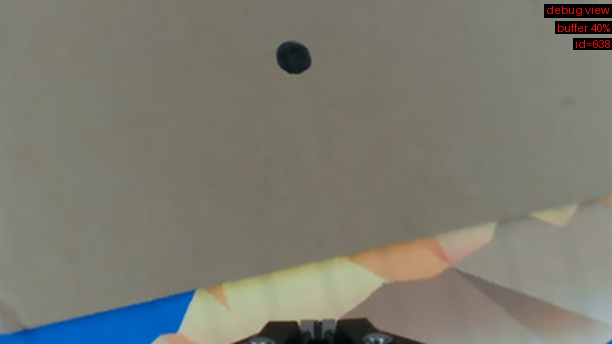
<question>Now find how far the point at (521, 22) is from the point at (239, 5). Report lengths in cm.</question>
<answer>18.5</answer>
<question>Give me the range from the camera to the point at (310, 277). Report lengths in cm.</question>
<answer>44.4</answer>
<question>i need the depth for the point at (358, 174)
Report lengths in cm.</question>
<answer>43.9</answer>
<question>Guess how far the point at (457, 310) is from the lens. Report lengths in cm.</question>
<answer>44.2</answer>
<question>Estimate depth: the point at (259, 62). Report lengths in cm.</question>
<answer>43.9</answer>
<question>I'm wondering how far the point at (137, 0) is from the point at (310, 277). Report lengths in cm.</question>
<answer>21.3</answer>
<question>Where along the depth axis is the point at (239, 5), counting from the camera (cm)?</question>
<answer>43.8</answer>
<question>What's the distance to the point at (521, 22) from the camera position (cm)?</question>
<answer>43.4</answer>
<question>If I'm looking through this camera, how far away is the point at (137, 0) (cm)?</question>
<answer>43.9</answer>
